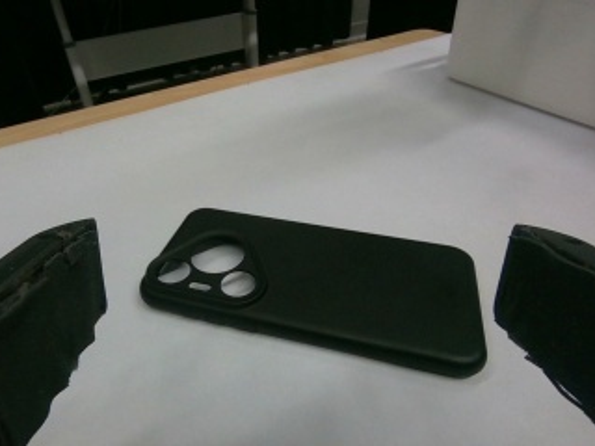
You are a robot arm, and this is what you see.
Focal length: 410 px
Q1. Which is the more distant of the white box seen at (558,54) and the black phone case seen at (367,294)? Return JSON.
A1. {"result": "white box"}

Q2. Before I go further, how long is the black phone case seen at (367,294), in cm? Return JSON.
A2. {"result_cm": 16.0}

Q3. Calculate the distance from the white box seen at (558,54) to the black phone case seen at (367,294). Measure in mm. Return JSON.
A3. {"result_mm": 299}

